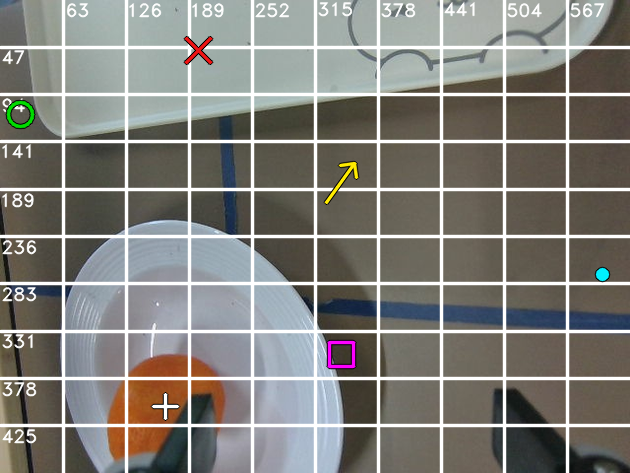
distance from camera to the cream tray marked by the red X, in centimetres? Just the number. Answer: 30.4
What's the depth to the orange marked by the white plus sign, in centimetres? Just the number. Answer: 27.5
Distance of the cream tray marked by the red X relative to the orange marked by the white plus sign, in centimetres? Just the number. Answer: 22.7
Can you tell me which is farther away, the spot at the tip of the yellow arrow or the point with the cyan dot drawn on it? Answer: spot at the tip of the yellow arrow
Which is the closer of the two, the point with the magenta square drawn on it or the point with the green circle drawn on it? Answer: point with the magenta square drawn on it
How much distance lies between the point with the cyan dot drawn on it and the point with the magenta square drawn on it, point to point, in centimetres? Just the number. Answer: 15.3
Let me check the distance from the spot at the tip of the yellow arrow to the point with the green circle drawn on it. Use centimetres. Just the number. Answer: 29.5
